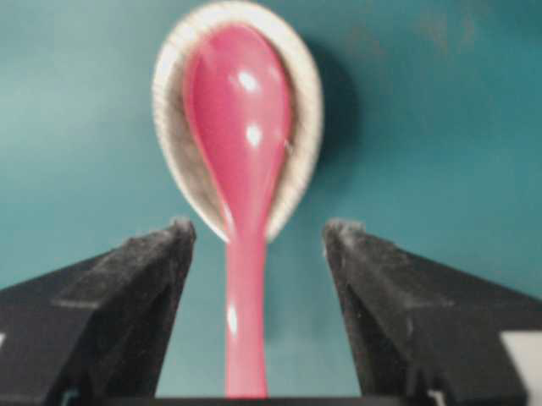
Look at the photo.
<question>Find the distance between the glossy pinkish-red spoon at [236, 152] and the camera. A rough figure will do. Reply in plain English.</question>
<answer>The camera's distance to the glossy pinkish-red spoon at [236, 152] comes out to 0.22m.</answer>
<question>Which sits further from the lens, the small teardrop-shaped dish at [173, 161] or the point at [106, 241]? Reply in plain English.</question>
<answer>Of the point at [106, 241] and the small teardrop-shaped dish at [173, 161], the more distant from the viewpoint is the point at [106, 241].</answer>
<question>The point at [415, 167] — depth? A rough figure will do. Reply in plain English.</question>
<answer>The camera is separated from the point at [415, 167] by 0.23m.</answer>
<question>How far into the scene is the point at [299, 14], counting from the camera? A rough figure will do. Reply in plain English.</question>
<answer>Measured from the camera, the point at [299, 14] is 0.23m away.</answer>
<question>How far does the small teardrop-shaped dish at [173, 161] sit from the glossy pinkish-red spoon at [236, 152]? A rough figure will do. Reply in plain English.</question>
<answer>A string stretched from the glossy pinkish-red spoon at [236, 152] to the small teardrop-shaped dish at [173, 161] would measure 0.03m.</answer>
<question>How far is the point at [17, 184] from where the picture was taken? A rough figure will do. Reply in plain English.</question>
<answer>The estimated depth of the point at [17, 184] from the camera is 0.26m.</answer>
